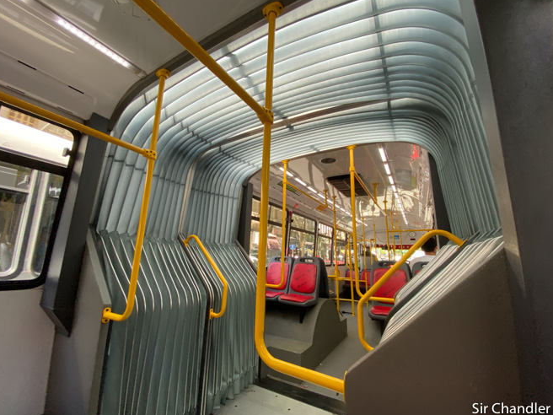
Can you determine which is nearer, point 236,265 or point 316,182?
point 236,265

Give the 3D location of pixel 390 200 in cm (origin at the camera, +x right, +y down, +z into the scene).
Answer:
(361, -22, 742)

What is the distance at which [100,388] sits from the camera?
1.54 m

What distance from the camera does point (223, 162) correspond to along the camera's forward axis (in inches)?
126

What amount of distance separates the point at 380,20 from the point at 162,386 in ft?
9.99

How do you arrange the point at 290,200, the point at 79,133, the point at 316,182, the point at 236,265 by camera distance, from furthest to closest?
the point at 290,200 → the point at 316,182 → the point at 236,265 → the point at 79,133

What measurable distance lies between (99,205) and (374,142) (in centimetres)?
297

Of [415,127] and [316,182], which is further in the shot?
[316,182]

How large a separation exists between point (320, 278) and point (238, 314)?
6.06 ft

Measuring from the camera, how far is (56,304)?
5.64 ft

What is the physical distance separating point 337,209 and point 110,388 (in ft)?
25.8

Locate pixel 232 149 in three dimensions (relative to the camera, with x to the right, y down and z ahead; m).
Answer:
(-0.57, -0.74, 2.98)

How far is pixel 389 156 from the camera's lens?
170 inches

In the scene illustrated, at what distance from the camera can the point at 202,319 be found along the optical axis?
2244 mm

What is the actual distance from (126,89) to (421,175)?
5.35 metres

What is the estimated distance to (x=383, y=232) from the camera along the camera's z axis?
41.2 ft

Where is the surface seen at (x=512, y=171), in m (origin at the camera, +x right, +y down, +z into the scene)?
(0.63, -0.10, 0.64)

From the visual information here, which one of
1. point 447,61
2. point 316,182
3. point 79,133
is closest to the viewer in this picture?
point 447,61

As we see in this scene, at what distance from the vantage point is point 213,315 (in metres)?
2.13

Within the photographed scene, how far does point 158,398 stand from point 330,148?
304 centimetres

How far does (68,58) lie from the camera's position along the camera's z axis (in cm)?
153

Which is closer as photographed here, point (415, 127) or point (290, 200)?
point (415, 127)

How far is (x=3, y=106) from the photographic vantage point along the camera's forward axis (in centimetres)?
177
